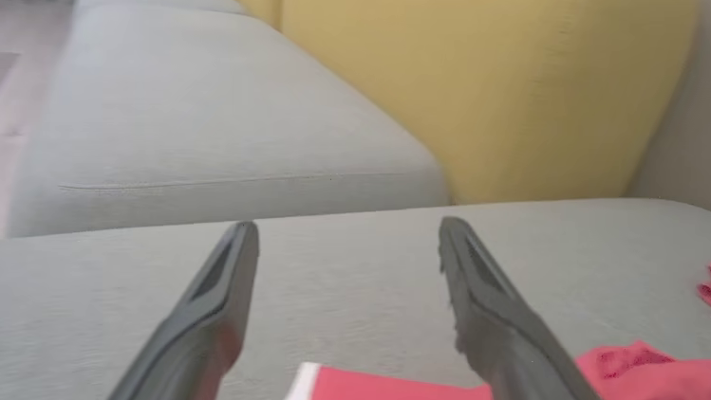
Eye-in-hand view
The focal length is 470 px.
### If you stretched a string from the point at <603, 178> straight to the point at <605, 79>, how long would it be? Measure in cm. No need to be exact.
18 cm.

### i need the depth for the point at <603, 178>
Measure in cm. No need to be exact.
74 cm.

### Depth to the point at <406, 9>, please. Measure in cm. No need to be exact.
85 cm.

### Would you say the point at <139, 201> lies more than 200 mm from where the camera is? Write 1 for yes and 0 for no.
1

